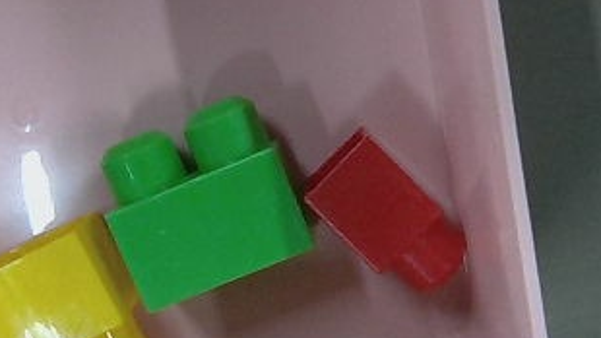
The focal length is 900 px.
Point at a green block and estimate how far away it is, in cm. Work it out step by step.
Position in the image: (194, 230)
Endpoints: (115, 235), (284, 167)
Size in the image = √((284 - 115)² + (235 - 167)²) = 182 px
Physical size ≈ 6.3 cm
Distance from the camera = focal length · physical size / size in the image = 900 · 6.3 / 182 = 31.2 cm
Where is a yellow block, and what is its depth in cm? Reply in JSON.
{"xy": [57, 298], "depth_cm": 31.6}
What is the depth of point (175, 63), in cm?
33.5
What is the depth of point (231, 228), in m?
0.309
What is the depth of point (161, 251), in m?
0.311
